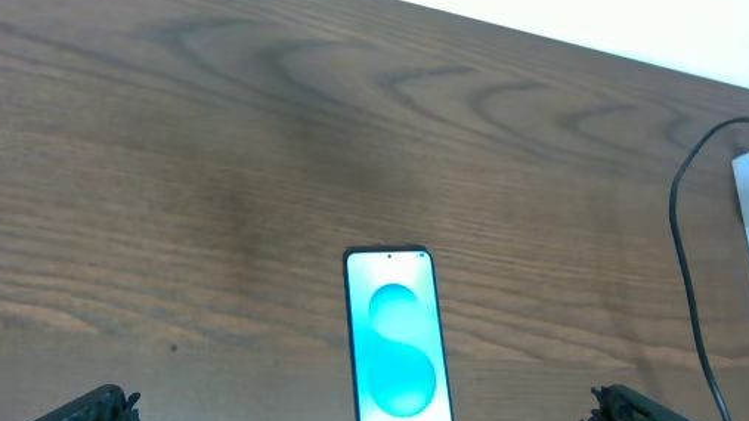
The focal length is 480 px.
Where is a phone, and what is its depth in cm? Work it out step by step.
Pixel: (395, 331)
Opposite edges: (352, 355), (443, 345)
Apparent size = √((443 - 352)² + (355 - 345)²) = 92 px
Physical size ≈ 7.4 cm
Distance = focal length · physical size / apparent size = 480 · 7.4 / 92 = 38.6 cm
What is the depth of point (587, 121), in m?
0.506
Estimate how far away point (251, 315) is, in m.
0.357
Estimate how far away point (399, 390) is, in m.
0.361
